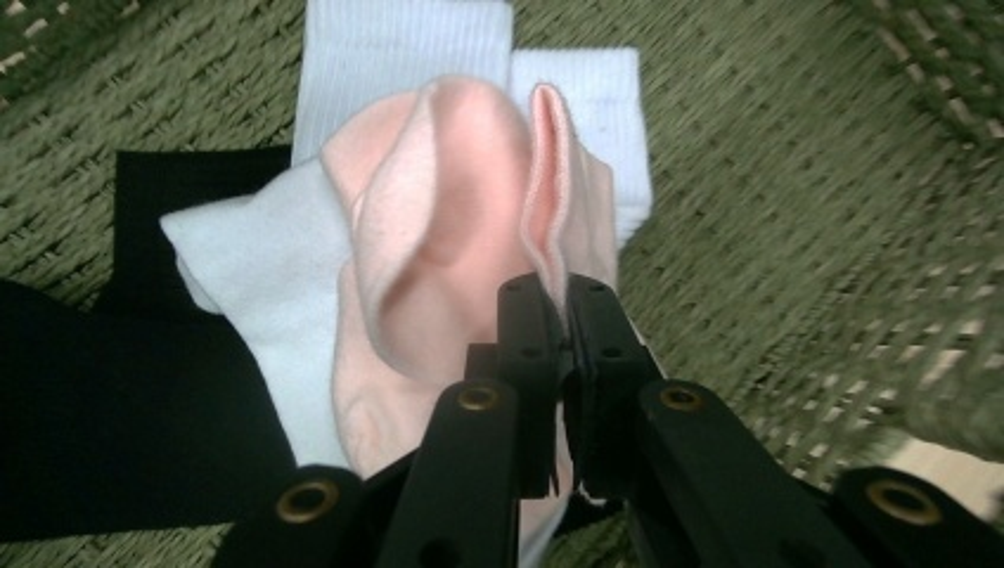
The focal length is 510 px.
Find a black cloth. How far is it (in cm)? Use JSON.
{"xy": [145, 446], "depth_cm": 15.3}
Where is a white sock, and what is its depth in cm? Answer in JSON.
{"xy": [595, 74], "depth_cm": 18.4}
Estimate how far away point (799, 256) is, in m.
0.204
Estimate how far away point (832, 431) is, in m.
0.150
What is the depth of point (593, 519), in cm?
17.8
